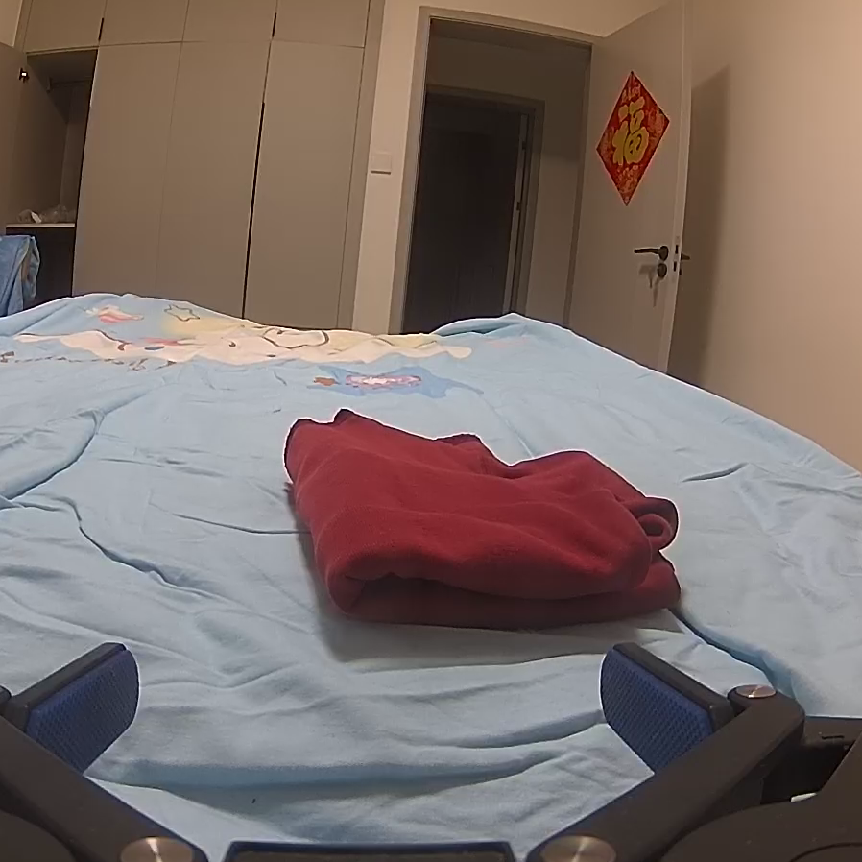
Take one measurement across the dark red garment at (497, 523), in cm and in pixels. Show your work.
Actual size ≈ 24.0 cm
Endpoints: (297, 511), (674, 535)
Size in pixels = √((674 − 297)² + (535 − 511)²) = 378 px
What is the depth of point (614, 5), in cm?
288.4
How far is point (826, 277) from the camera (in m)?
1.952
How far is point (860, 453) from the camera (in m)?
1.807
